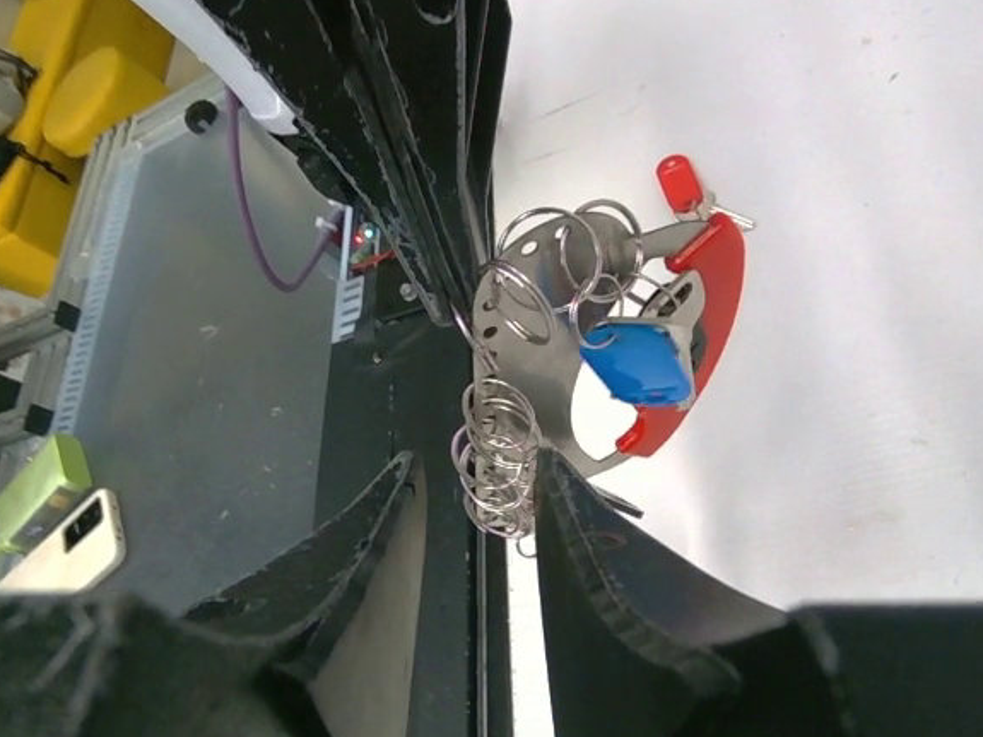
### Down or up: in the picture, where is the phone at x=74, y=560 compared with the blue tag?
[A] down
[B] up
A

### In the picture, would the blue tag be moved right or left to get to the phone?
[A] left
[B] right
A

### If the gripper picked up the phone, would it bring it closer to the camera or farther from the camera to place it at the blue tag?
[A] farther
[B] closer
B

